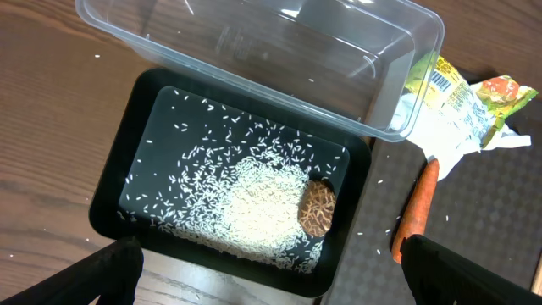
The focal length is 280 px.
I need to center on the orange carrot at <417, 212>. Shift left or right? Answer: right
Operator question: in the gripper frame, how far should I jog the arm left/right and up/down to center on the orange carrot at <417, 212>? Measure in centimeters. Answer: right: 17.5, then down: 13.9
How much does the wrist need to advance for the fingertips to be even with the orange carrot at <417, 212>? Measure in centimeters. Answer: 19.7
